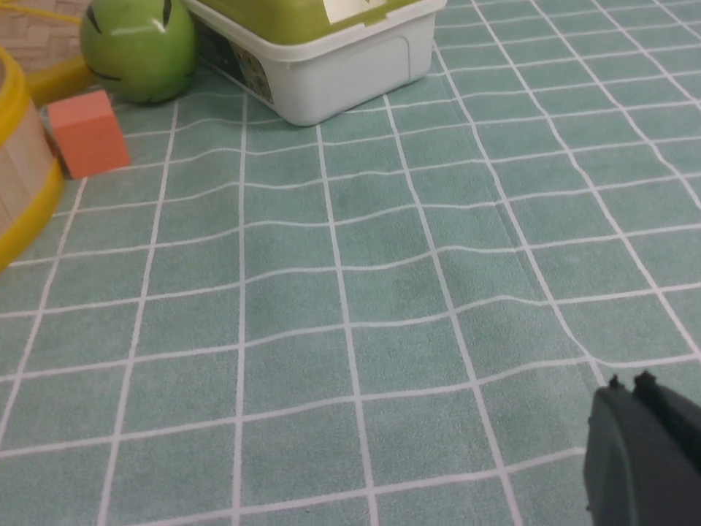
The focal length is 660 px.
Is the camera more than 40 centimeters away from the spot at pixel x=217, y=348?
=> nope
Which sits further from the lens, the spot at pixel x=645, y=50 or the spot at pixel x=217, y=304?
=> spot at pixel x=645, y=50
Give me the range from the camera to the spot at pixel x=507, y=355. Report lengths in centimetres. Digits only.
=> 27.8
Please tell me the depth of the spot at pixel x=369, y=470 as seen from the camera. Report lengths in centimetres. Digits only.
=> 24.4
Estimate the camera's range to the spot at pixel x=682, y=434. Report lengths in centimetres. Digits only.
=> 9.1
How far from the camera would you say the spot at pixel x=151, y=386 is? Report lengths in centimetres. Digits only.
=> 28.4
